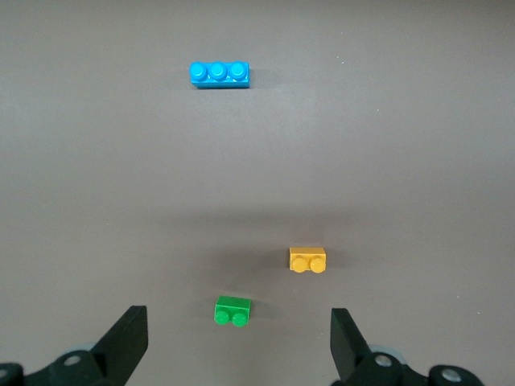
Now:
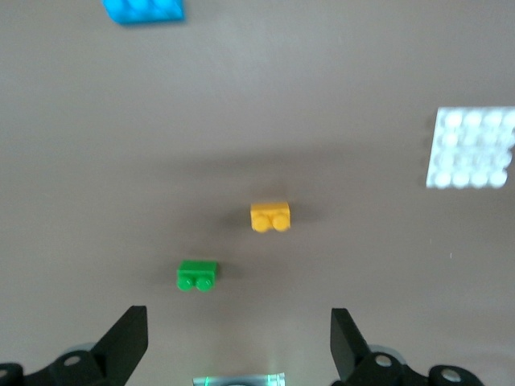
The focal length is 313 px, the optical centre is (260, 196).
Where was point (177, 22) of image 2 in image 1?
[242, 87]
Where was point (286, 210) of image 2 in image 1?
[323, 254]
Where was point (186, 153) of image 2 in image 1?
[236, 196]
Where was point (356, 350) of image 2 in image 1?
on the gripper
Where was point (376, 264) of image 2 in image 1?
[405, 316]
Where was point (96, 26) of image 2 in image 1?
[175, 86]
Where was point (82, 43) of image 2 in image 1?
[161, 98]
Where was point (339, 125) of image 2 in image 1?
[374, 180]
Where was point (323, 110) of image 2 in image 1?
[360, 167]
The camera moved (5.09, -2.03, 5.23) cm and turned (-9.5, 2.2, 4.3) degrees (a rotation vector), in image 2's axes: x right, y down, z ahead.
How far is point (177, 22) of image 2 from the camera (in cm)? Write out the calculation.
In image 1: (242, 87)
Lens distortion: small
Without the rotation = (242, 87) rotated by (9.5, -2.2, -4.3) degrees = (217, 26)
Shift in x = 217 - 177 = 40 px
Pixels from centre = 217 - 260 = -43 px
Depth = (focal length * move right - pixels from centre * move ahead) / shift = (313 * 5.09 - (-43) * 5.23) / 40 = (1593.17 - (-224.89)) / 40 = 1818.06 / 40 = 45.5 cm
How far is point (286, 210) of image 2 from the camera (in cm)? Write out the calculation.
In image 1: (323, 254)
Lens distortion: small
Without the rotation = (323, 254) rotated by (9.5, -2.2, -4.3) degrees = (312, 197)
Shift in x = 312 - 286 = 26 px
Pixels from centre = 312 - 260 = 52 px
Depth = (focal length * move right - pixels from centre * move ahead) / shift = (313 * 5.09 - 52 * 5.23) / 26 = (1593.17 - 271.96) / 26 = 1321.21 / 26 = 50.8 cm
